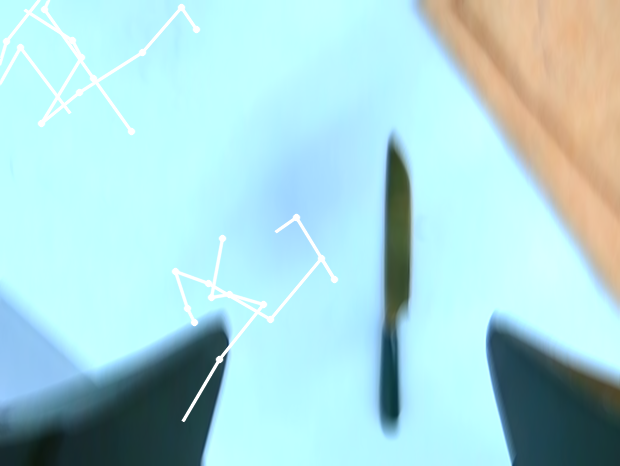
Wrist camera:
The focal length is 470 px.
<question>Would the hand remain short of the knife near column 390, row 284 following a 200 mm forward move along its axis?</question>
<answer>No.</answer>
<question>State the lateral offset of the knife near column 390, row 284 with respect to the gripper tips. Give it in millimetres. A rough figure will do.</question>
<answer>20 mm to the right.</answer>
